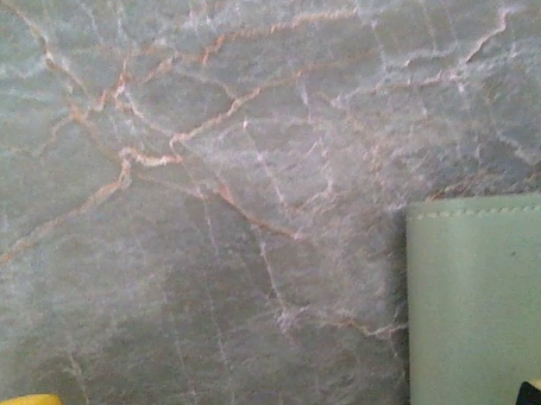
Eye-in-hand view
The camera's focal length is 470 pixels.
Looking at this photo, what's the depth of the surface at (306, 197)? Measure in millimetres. 117
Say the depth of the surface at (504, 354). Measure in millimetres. 102
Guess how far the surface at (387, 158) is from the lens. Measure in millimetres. 120
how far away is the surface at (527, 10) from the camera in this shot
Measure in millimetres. 129
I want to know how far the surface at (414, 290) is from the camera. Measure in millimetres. 110
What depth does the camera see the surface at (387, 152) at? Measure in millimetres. 120
